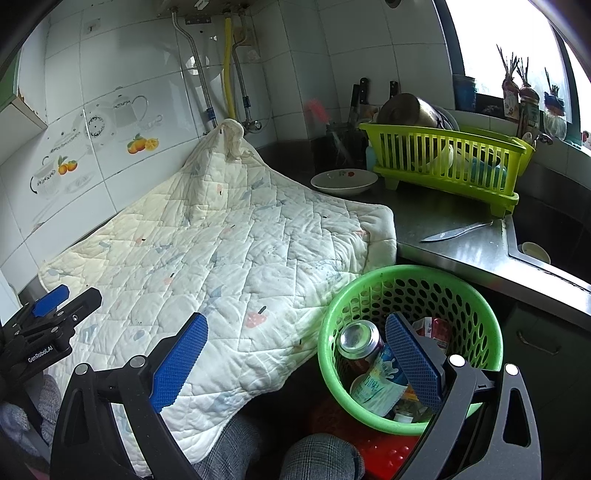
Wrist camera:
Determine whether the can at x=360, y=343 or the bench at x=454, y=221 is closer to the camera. Looking at the can at x=360, y=343 and the bench at x=454, y=221, what sits nearer the lens is the can.
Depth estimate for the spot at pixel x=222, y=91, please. The camera is separated from the spot at pixel x=222, y=91 by 59.6 cm.
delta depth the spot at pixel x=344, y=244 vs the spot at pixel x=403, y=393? Subtracting the depth of the spot at pixel x=403, y=393 from that of the spot at pixel x=344, y=244 gives 13.7 cm.
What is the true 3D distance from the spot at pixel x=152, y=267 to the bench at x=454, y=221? The actual distance between the spot at pixel x=152, y=267 and the bench at x=454, y=221 is close to 64.9 cm.
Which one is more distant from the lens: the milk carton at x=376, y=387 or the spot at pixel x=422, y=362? Comparing the spot at pixel x=422, y=362 and the milk carton at x=376, y=387, the more distant object is the milk carton at x=376, y=387.
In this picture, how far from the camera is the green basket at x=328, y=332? Seen from the camera, the green basket at x=328, y=332 lies at a depth of 28.6 cm.
